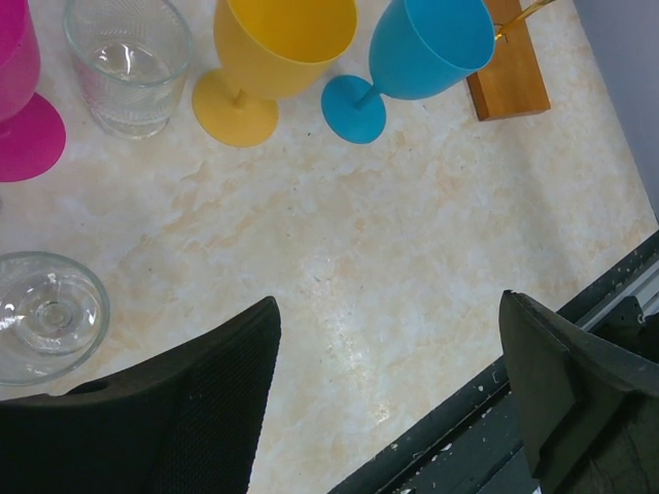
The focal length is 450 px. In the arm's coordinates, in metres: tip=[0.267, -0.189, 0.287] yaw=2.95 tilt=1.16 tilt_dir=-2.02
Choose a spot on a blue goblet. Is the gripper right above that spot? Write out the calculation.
Blue goblet: pixel (456, 35)
Going straight down, the gripper lands at: (238, 330)
Error right in the image ≈ 0.128 m
Error up in the image ≈ 0.238 m
Image right, in the arm's axes = (cos(yaw), sin(yaw)) = (cos(2.95), sin(2.95)) = (-0.982, 0.190)
Image up, in the arm's axes = (-sin(yaw), cos(yaw)) = (-0.190, -0.982)
Move = error right × image right + error up × image up = 0.128 × (-0.982, 0.190) + 0.238 × (-0.190, -0.982) = (-0.171, -0.209) m
Target = tip + move = (0.267, -0.189) + (-0.171, -0.209) = (0.096, -0.398) m
Distance to move = √((-0.171)² + (-0.209)²) = 0.270 m
Lined up (within 0.02 m)? 0.270 ≥ 0.02, so no
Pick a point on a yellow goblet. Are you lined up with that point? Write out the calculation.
Yellow goblet: pixel (283, 38)
Going straight down, the gripper lands at: (238, 330)
Error right in the image ≈ -0.006 m (measured parallel to the ground, though from here the point appears right of the landing spot)
Error up in the image ≈ 0.206 m
Image right, in the arm's axes = (cos(yaw), sin(yaw)) = (cos(2.95), sin(2.95)) = (-0.982, 0.190)
Image up, in the arm's axes = (-sin(yaw), cos(yaw)) = (-0.190, -0.982)
Move = error right × image right + error up × image up = -0.006 × (-0.982, 0.190) + 0.206 × (-0.190, -0.982) = (-0.033, -0.203) m
Target = tip + move = (0.267, -0.189) + (-0.033, -0.203) = (0.234, -0.392) m
Distance to move = √((-0.033)² + (-0.203)²) = 0.206 m
Lined up (within 0.02 m)? 0.206 ≥ 0.02, so no
